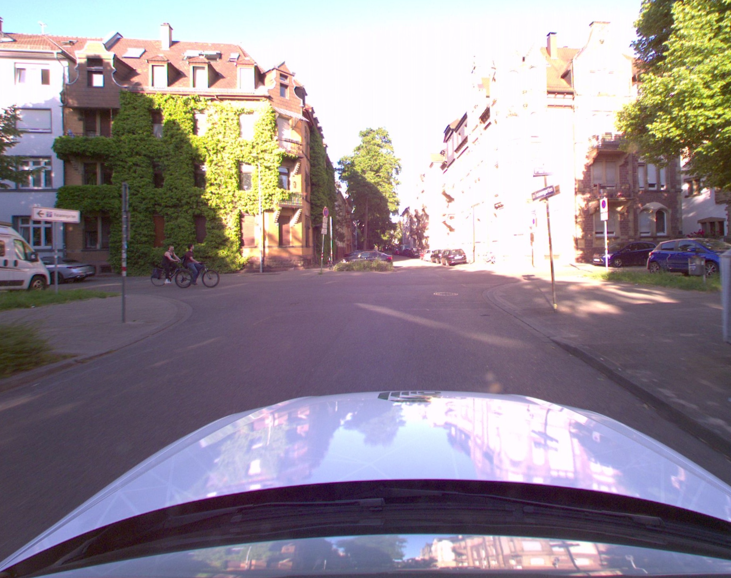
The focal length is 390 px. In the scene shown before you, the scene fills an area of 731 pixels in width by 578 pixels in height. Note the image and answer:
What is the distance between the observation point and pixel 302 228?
91.0 feet

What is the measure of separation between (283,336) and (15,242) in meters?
12.9

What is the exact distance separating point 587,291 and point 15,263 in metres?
18.4

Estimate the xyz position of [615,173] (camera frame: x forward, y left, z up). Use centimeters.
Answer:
(2597, -1848, 836)

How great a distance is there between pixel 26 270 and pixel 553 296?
1745 cm

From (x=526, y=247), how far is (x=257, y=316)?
74.6 feet

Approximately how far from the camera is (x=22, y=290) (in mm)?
13771

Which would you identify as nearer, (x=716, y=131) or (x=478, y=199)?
(x=716, y=131)

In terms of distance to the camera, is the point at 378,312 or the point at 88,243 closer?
the point at 378,312

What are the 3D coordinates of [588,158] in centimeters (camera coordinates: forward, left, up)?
(2559, -1617, 925)

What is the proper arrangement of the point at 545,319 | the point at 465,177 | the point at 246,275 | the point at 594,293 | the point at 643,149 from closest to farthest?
the point at 545,319 < the point at 594,293 < the point at 643,149 < the point at 246,275 < the point at 465,177

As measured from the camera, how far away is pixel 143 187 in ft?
82.2

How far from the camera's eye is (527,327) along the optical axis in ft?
22.7

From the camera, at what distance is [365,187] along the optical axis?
151ft

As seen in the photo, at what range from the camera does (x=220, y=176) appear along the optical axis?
1001 inches

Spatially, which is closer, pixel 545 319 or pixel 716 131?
pixel 545 319

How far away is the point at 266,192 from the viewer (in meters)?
25.3

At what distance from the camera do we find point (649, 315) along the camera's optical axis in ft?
22.7

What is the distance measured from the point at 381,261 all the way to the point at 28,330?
884 inches

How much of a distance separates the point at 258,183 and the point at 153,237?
7.50 metres

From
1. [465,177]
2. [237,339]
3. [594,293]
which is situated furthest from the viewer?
[465,177]

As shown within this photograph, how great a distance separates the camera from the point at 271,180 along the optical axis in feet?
83.4

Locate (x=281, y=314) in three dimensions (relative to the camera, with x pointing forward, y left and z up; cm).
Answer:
(913, 185, -54)
